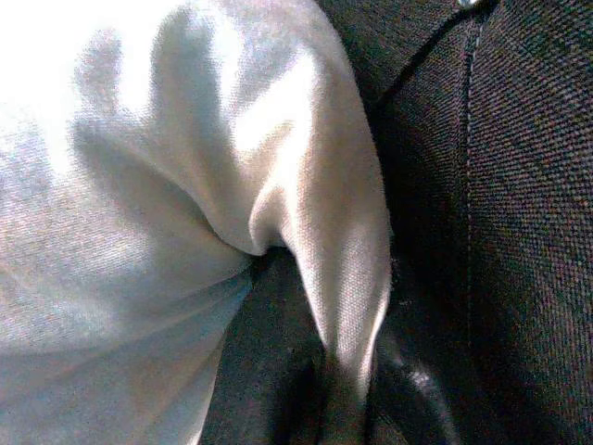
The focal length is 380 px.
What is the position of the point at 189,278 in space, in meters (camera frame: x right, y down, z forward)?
(-0.021, 0.011, 0.072)

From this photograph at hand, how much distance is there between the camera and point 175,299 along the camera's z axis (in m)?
0.08

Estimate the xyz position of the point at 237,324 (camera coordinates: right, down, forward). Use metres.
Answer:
(-0.010, 0.018, 0.064)

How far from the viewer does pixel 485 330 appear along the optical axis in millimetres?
78

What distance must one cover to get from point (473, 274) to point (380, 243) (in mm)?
28

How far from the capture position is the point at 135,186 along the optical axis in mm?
63

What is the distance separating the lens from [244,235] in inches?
2.80

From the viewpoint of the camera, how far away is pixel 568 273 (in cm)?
6.1

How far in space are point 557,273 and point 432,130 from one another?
35mm

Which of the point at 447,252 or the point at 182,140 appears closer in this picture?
the point at 182,140

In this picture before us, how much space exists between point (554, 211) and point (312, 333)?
0.143 feet

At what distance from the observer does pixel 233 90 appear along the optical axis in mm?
62

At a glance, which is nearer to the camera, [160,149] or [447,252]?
[160,149]

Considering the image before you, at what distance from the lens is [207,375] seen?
3.59 inches

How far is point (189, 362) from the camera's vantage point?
0.09 meters

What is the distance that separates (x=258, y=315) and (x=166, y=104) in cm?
3.8

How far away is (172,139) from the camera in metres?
0.06

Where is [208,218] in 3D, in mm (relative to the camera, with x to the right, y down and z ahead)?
(-16, 0, 68)

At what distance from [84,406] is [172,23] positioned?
0.08m

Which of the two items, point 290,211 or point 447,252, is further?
point 447,252

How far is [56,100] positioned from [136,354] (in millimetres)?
54
